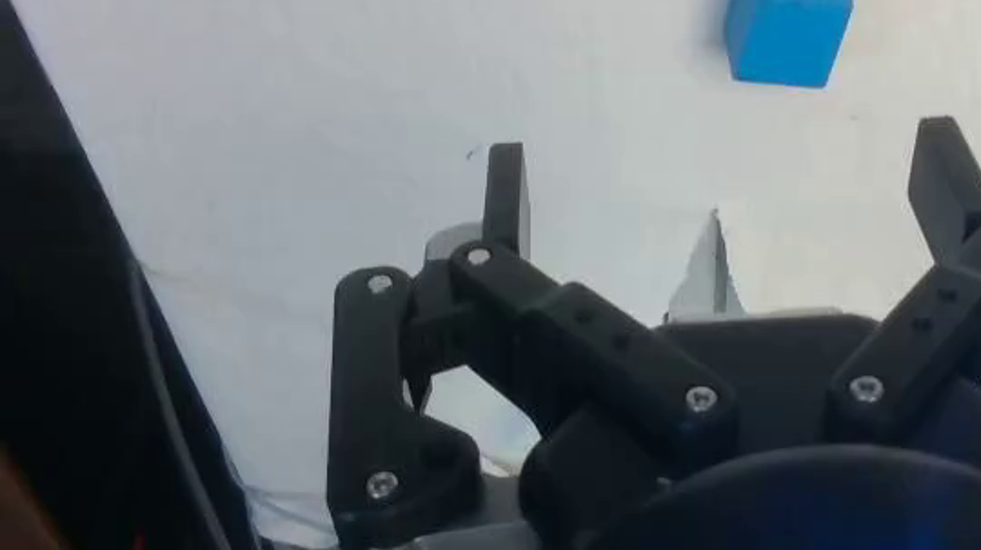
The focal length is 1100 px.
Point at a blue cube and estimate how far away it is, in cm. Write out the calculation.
Location: (789, 11)
Edge pixels: (728, 11), (847, 23)
Span in the image = √((847 - 728)² + (23 - 11)²) = 120 px
Actual span ≈ 6.3 cm
Depth = focal length × actual span / span in the image = 1100 × 6.3 / 120 = 57.8 cm
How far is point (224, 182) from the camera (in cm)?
67.4
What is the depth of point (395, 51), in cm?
60.9
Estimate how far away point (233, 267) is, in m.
0.725
